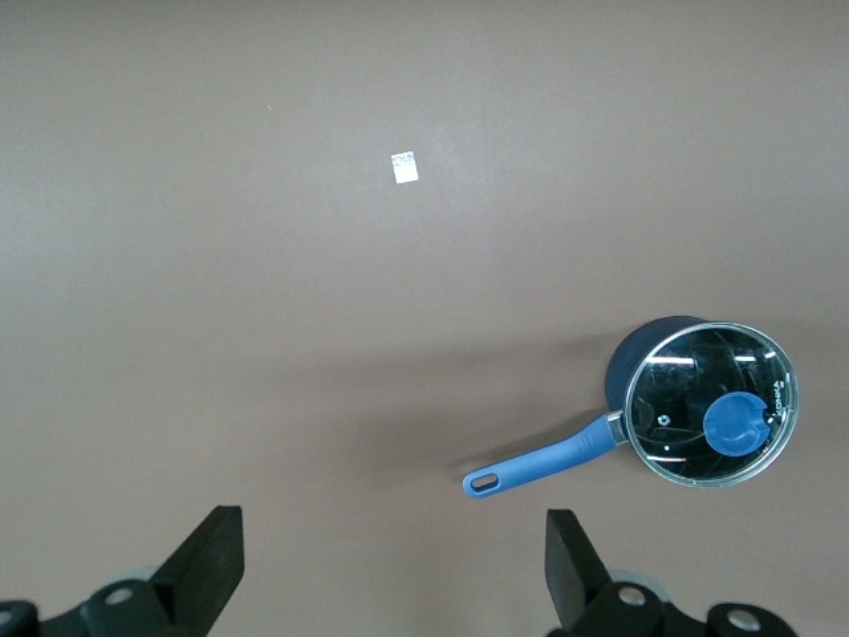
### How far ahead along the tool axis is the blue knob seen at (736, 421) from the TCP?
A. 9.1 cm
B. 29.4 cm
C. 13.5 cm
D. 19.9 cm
B. 29.4 cm

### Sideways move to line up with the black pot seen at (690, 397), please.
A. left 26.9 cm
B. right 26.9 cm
B. right 26.9 cm

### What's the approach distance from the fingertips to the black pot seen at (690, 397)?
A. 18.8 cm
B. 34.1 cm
B. 34.1 cm

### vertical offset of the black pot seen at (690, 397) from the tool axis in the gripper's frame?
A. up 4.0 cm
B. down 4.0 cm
B. down 4.0 cm

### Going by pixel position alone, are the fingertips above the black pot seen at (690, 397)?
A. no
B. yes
A. no

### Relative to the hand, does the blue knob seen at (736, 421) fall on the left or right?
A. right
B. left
A. right

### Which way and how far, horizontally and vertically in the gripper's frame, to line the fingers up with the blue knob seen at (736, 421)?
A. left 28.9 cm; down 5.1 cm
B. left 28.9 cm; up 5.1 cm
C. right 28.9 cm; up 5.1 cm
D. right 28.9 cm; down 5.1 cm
D. right 28.9 cm; down 5.1 cm

